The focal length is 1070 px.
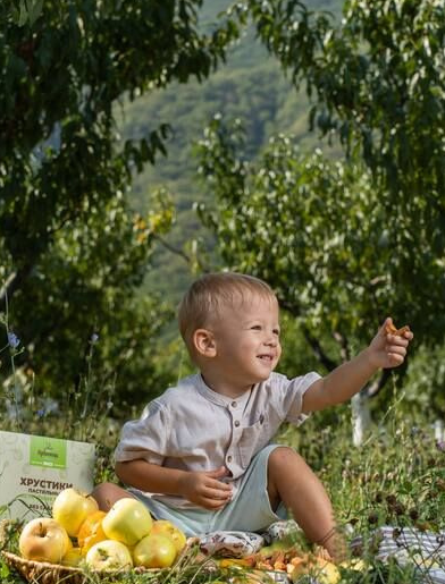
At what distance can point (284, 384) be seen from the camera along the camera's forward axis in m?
3.68

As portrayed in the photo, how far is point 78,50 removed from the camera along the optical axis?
686cm

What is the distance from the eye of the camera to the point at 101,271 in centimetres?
1463

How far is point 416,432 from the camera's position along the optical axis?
4.98m

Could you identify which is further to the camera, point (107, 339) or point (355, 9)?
point (107, 339)

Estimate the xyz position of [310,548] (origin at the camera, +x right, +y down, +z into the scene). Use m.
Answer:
(0.26, 0.77, 3.21)

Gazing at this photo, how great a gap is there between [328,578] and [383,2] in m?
6.06

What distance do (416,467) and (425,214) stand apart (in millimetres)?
2809

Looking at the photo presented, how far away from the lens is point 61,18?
6205 millimetres

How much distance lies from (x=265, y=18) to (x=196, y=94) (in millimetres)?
66752

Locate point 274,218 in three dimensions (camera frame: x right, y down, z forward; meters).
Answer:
(0.62, -0.88, 12.76)

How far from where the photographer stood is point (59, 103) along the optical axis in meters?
7.08

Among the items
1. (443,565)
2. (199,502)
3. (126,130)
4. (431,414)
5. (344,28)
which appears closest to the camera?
(443,565)

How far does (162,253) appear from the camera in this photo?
5788 centimetres

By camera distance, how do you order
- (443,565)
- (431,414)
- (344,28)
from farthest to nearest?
(431,414) → (344,28) → (443,565)

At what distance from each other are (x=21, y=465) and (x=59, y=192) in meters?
4.50

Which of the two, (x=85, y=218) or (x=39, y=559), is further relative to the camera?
(x=85, y=218)

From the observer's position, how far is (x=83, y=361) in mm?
14342

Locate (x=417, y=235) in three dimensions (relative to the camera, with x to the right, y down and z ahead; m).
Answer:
(1.63, -0.48, 8.98)

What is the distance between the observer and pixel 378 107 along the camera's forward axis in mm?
7235

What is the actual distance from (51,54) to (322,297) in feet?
20.4

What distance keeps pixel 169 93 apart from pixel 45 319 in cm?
6234

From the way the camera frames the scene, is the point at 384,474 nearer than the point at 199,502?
No
